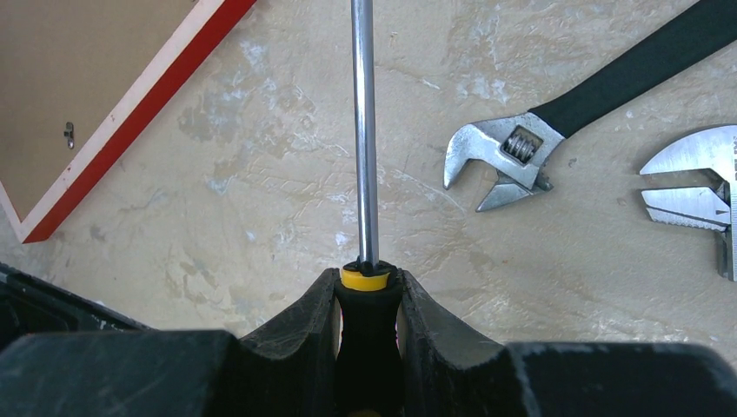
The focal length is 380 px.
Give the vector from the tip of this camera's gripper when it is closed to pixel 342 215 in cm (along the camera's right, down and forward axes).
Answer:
(-2.0, -2.5, 10.2)

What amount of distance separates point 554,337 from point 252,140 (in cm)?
23.3

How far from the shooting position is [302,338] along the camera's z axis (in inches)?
3.04

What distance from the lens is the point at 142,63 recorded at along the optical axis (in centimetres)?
29.1

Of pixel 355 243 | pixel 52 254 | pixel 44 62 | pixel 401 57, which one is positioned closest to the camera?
pixel 401 57

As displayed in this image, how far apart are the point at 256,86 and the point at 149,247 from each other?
0.176m

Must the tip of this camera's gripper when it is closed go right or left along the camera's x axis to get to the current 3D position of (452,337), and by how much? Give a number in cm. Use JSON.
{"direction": "right", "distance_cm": 1.8}

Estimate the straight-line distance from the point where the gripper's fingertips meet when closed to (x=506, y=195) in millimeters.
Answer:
95

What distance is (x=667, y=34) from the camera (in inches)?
6.68

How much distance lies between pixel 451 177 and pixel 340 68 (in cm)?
10.2

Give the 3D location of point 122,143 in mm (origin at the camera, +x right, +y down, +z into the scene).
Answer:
(-215, -59, 318)

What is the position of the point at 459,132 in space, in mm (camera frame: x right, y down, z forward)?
(45, -44, 204)

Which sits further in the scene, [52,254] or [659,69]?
[52,254]

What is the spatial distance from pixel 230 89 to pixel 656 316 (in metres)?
0.299

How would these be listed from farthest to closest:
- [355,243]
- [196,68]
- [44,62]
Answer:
[44,62] > [196,68] > [355,243]

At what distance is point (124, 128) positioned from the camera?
0.306 metres

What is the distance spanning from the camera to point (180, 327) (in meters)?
0.323

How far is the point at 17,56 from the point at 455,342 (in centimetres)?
48.5

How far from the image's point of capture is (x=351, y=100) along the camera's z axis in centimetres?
23.9

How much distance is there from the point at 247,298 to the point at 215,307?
35mm

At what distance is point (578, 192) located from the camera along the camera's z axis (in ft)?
0.642

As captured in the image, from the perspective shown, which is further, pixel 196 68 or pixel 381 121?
pixel 196 68

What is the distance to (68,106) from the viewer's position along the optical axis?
33.2cm

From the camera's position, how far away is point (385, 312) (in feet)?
0.392

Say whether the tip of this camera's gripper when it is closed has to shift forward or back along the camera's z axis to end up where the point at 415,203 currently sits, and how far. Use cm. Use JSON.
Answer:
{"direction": "forward", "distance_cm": 8.2}

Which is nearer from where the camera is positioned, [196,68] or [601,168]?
[601,168]

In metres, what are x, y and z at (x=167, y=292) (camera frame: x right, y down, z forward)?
(-0.180, 0.068, 0.324)
